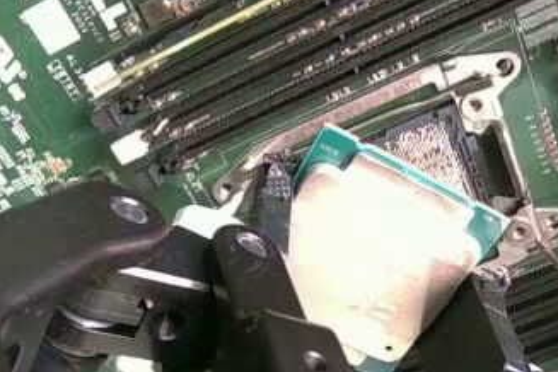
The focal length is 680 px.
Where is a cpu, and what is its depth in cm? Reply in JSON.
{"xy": [384, 246], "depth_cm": 14.6}
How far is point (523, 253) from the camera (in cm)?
23.2
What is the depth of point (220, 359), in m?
0.104
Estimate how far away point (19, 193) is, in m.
0.220
